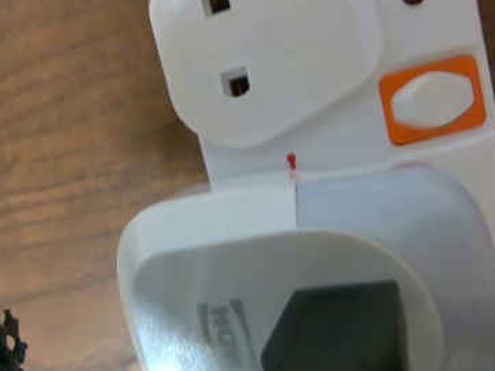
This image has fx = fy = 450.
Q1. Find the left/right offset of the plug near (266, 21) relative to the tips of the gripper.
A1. right: 0.011 meters

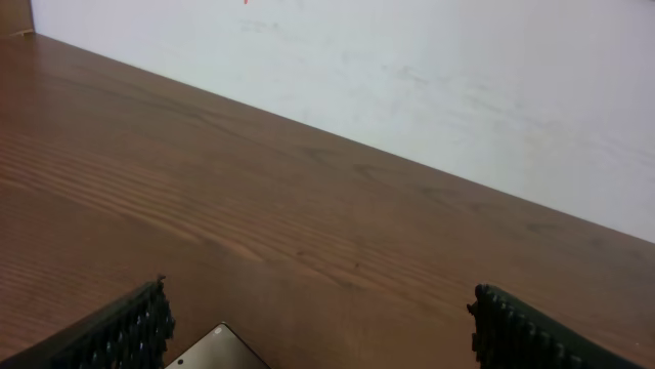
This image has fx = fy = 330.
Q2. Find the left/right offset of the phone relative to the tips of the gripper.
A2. left: 0.077 meters

